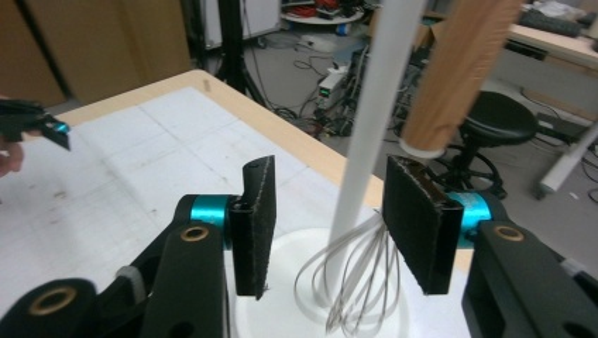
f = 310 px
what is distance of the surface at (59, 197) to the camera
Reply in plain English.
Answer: Depth: 1.6 ft.
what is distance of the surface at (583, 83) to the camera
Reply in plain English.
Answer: Depth: 5.1 ft.
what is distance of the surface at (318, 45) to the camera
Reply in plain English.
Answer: Depth: 8.5 ft.
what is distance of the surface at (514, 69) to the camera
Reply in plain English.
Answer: Depth: 5.5 ft.
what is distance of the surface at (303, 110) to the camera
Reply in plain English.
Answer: Depth: 6.2 ft.
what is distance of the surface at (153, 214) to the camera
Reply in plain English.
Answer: Depth: 1.5 ft.
